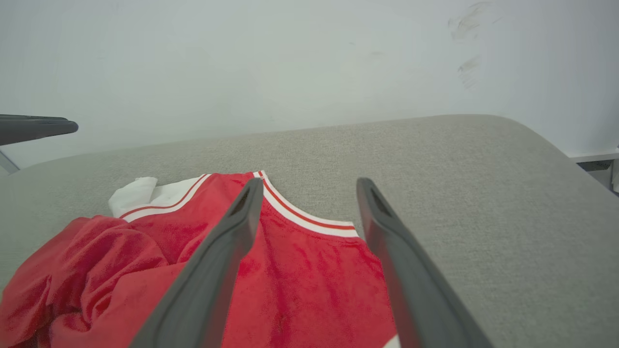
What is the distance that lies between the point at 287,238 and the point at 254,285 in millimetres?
68

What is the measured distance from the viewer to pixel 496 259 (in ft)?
0.655

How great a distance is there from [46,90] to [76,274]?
0.765 m

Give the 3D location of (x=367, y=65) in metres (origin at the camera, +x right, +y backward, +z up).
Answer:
(0.137, -0.544, 0.246)

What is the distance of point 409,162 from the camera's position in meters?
0.312

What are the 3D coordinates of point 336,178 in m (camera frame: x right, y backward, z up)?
(0.036, -0.304, -0.008)

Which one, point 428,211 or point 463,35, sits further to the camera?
point 463,35

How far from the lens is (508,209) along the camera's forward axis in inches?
9.33

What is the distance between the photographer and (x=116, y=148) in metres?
0.721

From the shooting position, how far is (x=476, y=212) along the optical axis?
0.783 feet

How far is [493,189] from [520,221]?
0.045 metres

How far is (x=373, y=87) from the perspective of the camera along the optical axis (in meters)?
0.575

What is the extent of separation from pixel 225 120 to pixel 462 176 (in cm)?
57.1

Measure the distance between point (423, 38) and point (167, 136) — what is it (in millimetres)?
713

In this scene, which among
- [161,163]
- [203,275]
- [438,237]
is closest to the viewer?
[203,275]

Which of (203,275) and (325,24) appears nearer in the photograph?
(203,275)

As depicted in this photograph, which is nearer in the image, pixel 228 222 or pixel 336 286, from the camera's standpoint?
pixel 228 222

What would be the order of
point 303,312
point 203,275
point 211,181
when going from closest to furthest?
point 203,275, point 303,312, point 211,181

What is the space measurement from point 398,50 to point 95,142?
903mm

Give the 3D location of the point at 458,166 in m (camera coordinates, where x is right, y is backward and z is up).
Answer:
(0.191, -0.296, 0.007)

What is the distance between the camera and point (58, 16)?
0.497 metres

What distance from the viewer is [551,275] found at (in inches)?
7.20

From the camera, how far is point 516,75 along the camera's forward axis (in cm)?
53.5
